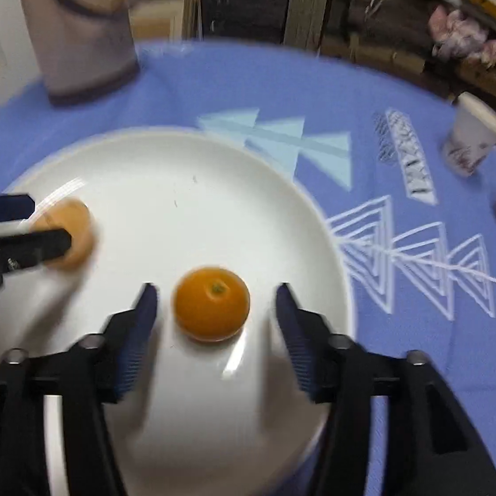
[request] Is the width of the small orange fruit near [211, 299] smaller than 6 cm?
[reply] Yep.
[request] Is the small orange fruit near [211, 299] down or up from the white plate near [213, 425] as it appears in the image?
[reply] Up.
